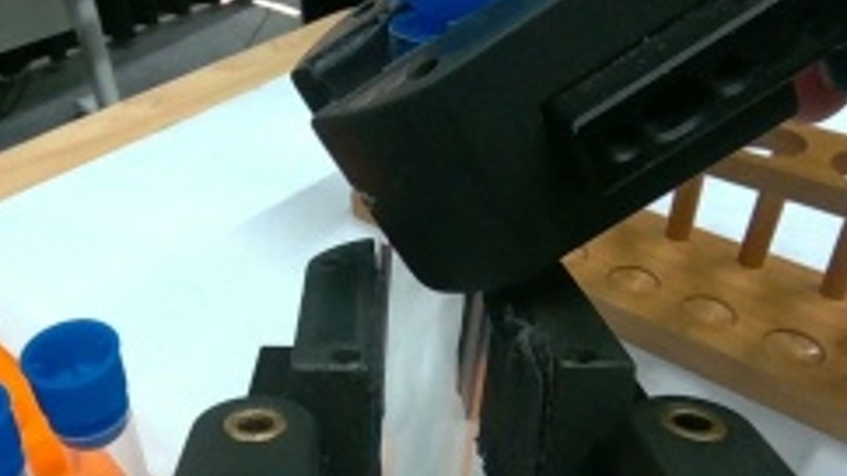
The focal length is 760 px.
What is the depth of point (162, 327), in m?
0.311
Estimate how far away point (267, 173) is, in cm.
40.5
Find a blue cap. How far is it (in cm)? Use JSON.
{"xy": [71, 355], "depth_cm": 13.1}
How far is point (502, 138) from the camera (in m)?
0.062
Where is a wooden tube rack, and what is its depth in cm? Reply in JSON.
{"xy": [845, 355], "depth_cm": 25.8}
